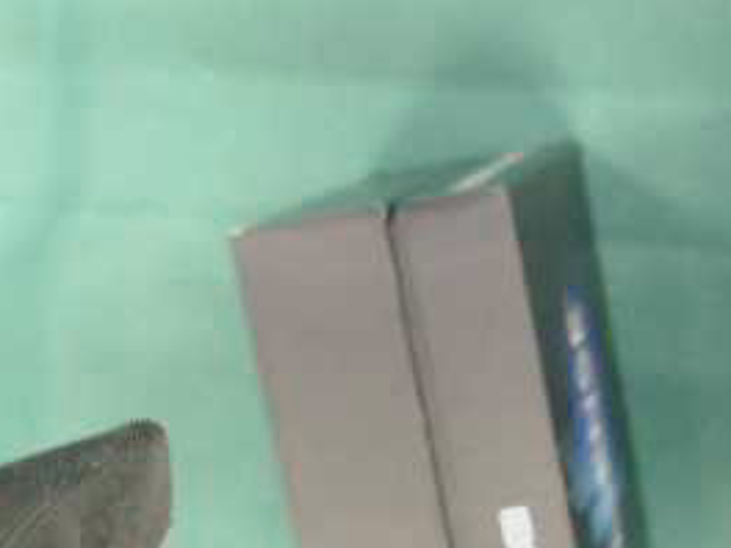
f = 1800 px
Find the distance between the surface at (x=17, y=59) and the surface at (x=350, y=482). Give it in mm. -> About 157 mm
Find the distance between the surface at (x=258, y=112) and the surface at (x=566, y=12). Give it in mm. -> About 76 mm
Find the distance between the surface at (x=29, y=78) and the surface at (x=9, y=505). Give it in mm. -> About 319 mm
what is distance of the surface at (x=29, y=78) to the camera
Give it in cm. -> About 43.7 cm
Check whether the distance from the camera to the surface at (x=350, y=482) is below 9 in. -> No
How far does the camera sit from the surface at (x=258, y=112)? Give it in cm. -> About 42.5 cm
